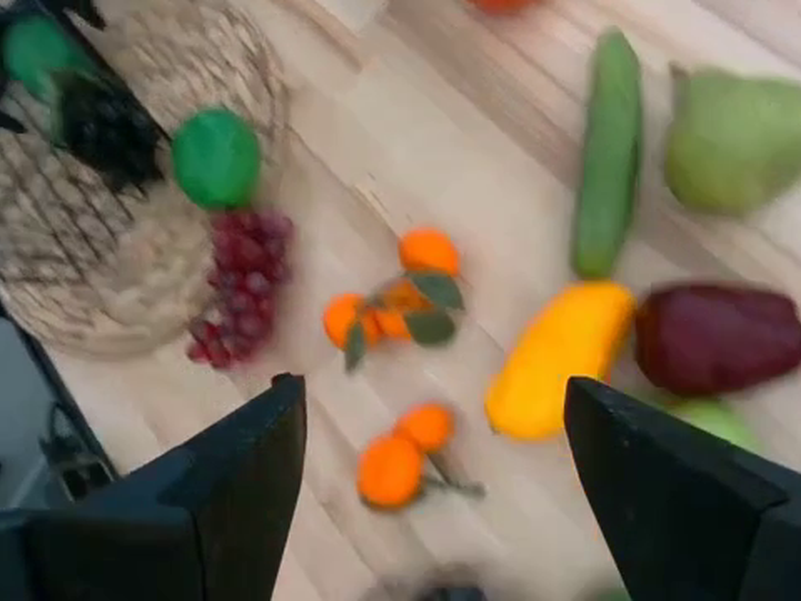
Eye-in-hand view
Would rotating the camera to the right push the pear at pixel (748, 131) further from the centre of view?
no
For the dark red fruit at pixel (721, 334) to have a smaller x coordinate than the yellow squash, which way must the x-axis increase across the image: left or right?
left
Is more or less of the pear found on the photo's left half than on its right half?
less
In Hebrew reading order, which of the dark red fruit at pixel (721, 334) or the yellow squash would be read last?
the yellow squash
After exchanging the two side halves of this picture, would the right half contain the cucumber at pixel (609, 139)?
no
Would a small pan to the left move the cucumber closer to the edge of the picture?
yes
